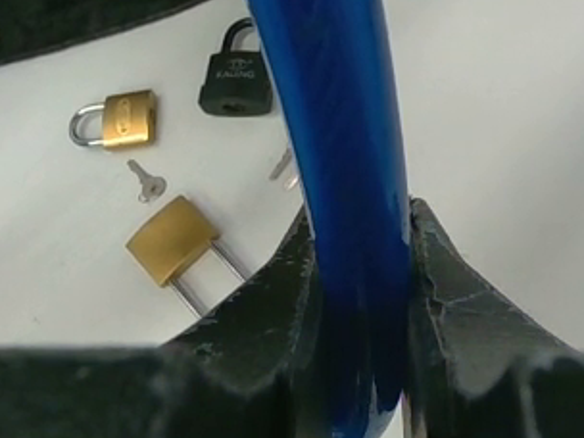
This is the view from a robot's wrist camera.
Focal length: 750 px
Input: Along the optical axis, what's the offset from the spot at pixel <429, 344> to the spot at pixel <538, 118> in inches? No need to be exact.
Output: Roughly 19 in.
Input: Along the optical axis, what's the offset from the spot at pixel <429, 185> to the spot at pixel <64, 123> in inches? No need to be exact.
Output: Roughly 4 in.
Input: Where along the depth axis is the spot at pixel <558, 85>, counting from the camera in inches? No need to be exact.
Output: Roughly 22 in.
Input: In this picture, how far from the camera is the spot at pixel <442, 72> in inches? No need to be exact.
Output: Roughly 23 in.
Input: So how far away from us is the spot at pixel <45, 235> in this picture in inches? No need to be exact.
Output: Roughly 25 in.
